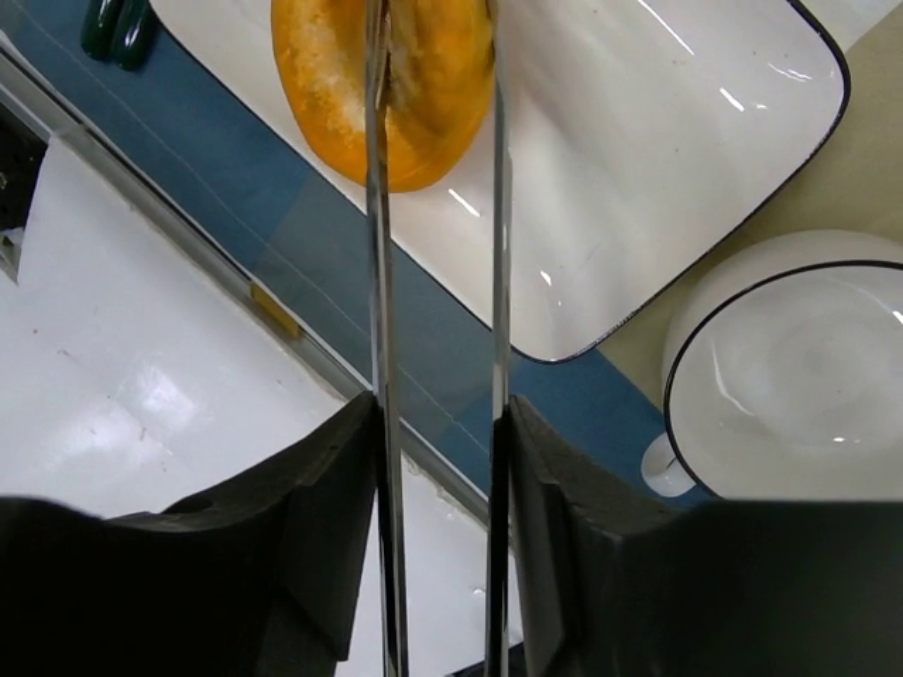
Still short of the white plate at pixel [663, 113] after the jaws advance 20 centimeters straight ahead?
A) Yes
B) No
B) No

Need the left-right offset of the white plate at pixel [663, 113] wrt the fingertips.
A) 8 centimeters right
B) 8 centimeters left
A) 8 centimeters right

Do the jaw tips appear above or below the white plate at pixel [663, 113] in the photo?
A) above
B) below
B) below

